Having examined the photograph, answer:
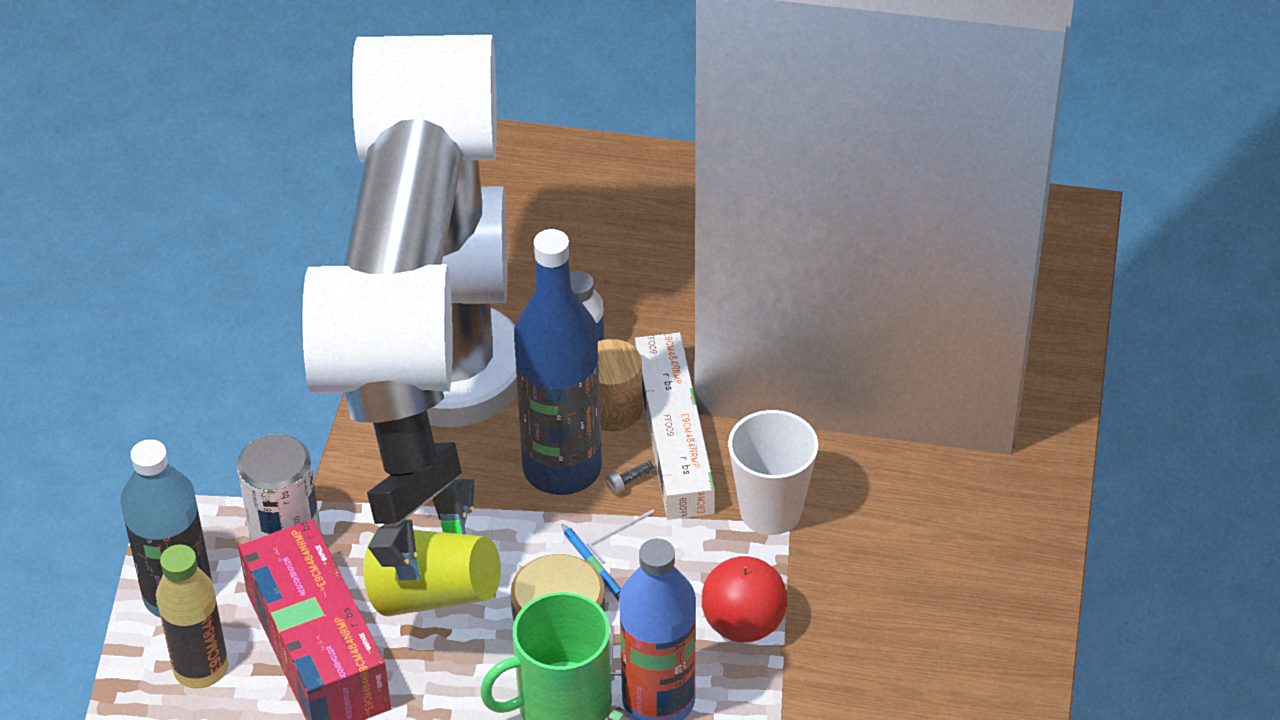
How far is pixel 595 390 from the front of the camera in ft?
8.607

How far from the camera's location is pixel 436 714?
2530 millimetres

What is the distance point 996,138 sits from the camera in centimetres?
243.4

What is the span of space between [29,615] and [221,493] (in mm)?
293

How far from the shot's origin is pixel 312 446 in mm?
3725

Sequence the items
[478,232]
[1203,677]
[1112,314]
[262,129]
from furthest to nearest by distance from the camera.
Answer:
[262,129], [1112,314], [1203,677], [478,232]

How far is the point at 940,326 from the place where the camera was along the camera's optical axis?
261.5cm

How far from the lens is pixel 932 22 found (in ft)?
7.721

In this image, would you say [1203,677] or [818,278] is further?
[1203,677]

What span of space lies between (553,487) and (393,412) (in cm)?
30.6

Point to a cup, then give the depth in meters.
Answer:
(441, 572), 2.469 meters

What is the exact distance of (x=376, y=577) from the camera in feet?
8.170

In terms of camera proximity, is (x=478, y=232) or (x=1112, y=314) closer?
(x=478, y=232)

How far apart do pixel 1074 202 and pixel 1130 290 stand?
96.8 cm

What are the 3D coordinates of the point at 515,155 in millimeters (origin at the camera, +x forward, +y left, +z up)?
(3014, 131, 216)

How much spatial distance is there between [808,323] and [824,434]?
149 mm

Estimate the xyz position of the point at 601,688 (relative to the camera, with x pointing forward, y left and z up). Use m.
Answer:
(2.485, 0.033, -0.286)

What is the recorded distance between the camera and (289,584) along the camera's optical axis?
2.539m

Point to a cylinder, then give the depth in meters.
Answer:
(619, 384), 2.704 meters
